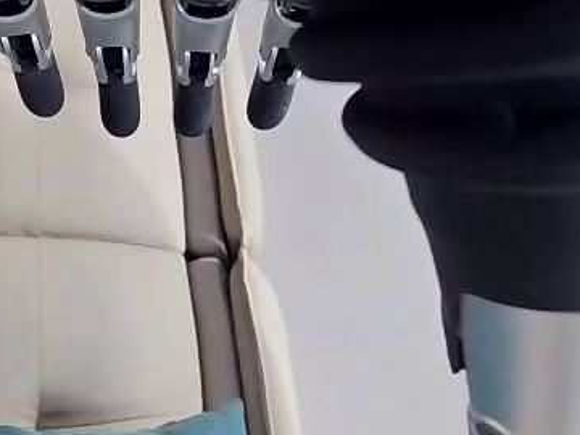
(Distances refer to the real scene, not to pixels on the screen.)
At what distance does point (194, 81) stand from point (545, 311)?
118mm

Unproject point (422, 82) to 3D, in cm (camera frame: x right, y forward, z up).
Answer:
(1.9, 7.3, 1.9)

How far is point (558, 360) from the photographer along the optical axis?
97 millimetres

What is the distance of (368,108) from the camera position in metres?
0.08

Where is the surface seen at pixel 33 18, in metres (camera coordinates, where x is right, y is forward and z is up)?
(-0.071, 0.125, 0.056)

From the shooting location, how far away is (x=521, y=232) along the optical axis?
8.4 centimetres

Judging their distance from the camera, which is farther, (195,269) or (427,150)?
(195,269)

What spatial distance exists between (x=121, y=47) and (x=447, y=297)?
117mm

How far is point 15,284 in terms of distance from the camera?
48.2cm

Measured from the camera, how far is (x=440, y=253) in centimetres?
9.8

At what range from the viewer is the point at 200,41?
149 millimetres

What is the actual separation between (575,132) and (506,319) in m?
0.04

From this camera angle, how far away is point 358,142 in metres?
0.09

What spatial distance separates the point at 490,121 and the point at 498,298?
35mm

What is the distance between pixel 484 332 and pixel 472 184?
0.04 metres

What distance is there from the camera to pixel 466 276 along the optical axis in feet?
0.32

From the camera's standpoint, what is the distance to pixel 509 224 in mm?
84

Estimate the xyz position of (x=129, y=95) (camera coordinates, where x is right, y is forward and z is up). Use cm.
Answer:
(-5.9, 17.0, 4.5)

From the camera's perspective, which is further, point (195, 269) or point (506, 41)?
point (195, 269)

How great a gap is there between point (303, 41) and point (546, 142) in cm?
3.7

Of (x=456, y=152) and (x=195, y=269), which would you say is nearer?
(x=456, y=152)
